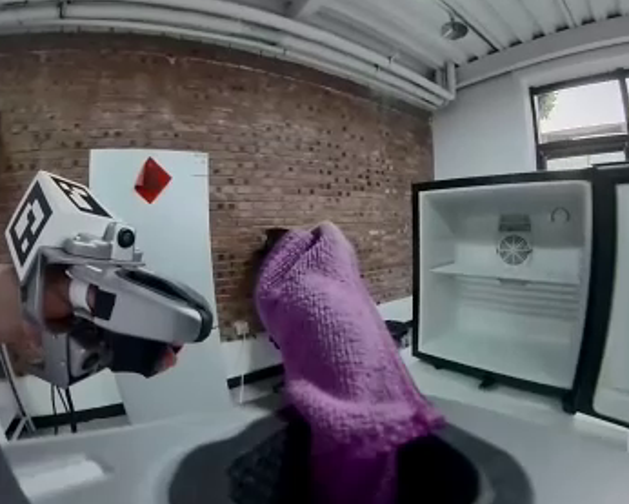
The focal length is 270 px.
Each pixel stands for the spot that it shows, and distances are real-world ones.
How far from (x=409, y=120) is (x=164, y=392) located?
3085 millimetres

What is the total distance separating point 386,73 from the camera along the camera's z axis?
208.3 cm

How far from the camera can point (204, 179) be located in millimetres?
1223

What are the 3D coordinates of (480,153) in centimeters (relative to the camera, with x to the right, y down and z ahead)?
(168.7, -103.1, 242.2)

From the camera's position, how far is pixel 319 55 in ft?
6.036

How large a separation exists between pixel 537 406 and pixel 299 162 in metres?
2.043

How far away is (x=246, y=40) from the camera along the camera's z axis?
64.36 inches

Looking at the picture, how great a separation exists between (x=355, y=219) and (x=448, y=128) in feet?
5.199

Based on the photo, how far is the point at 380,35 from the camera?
1.996 m

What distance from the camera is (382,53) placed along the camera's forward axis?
2.148 metres

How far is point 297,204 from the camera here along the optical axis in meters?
2.108

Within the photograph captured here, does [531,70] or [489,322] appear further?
[531,70]

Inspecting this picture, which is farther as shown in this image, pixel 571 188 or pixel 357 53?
pixel 357 53

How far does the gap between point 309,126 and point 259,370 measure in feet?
6.350

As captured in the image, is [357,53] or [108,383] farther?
[357,53]

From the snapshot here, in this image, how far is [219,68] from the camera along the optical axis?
1.714 metres

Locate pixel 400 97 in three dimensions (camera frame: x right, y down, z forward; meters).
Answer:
(0.847, -1.591, 2.497)
